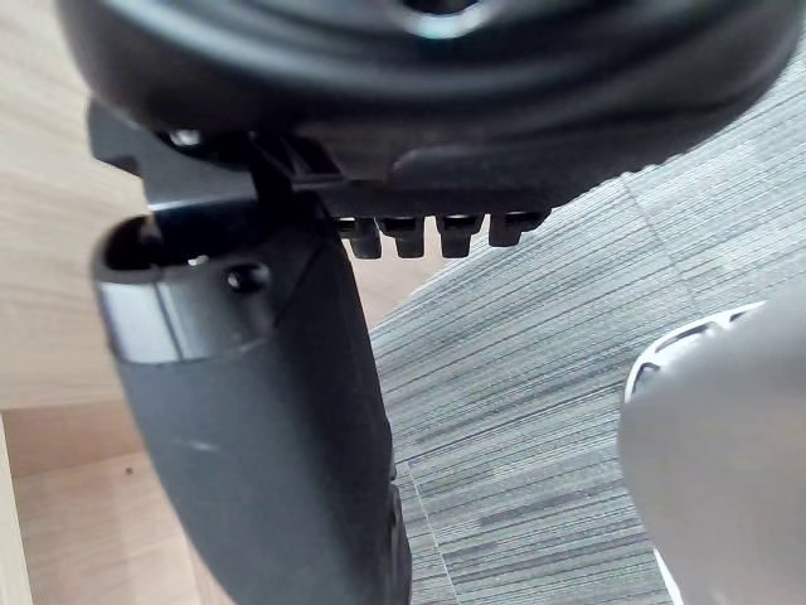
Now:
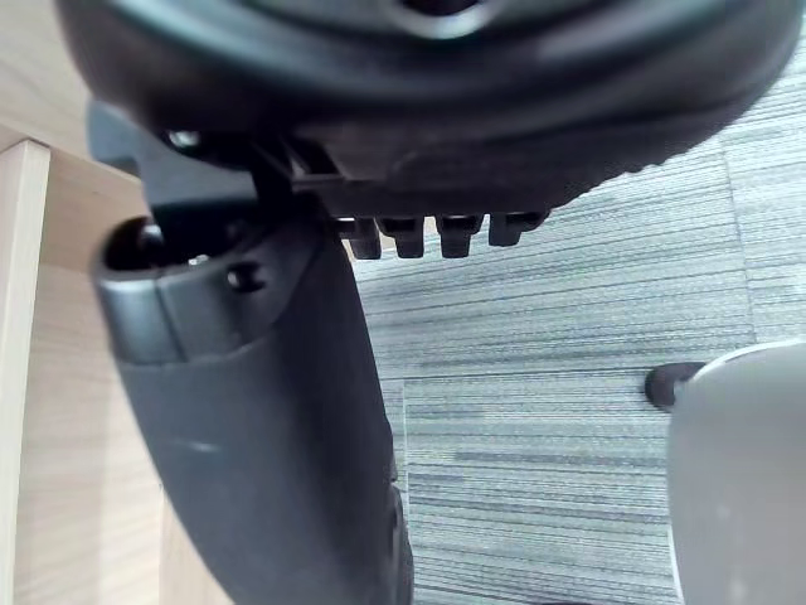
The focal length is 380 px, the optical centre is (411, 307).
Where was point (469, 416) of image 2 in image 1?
[480, 478]
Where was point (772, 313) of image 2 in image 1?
[714, 296]
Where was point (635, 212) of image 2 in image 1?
[559, 241]
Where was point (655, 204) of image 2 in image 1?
[572, 230]
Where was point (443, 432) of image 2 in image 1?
[462, 502]
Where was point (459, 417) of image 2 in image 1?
[471, 483]
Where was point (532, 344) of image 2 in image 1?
[512, 390]
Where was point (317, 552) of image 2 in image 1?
on the gripper
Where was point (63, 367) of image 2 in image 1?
[79, 567]
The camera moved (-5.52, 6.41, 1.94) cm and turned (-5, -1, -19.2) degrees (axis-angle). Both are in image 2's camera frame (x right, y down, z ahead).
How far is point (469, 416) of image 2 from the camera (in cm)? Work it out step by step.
Match in image 1: (480, 478)
Lens distortion: small
With the camera's turn undone = (480, 478) rotated by (5, 1, 19.2) degrees = (431, 454)
Shift in x = 431 - 469 = -38 px
Pixels from centre = 431 - 411 = 20 px
Depth = (focal length × move right - pixels from centre × move ahead) / shift = (380 × (-5.52) - 20 × 1.94) / (-38) = (-2097.6 - 38.8) / (-38) = -2136.4 / (-38) = 56.2 cm
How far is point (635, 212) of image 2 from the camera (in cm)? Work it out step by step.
Match in image 1: (559, 241)
Lens distortion: small
With the camera's turn undone = (559, 241) rotated by (5, 1, 19.2) degrees = (588, 261)
Shift in y = 261 - 212 = 49 px
Pixels from centre = 261 - 307 = -46 px
Depth = (focal length × move down - pixels from centre × move ahead) / shift = (380 × 6.41 - (-46) × 1.94) / 49 = (2435.8 - (-89.24)) / 49 = 2525.04 / 49 = 51.5 cm
